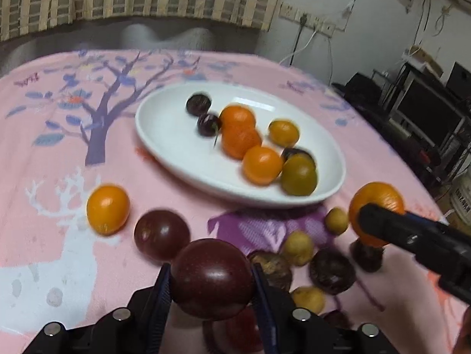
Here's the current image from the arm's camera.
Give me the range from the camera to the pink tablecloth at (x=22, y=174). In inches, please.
7.4 in
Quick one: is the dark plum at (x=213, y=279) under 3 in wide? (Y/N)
Y
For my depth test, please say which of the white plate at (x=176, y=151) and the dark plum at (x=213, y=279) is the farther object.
The white plate
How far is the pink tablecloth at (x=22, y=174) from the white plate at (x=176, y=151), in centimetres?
17.3 cm
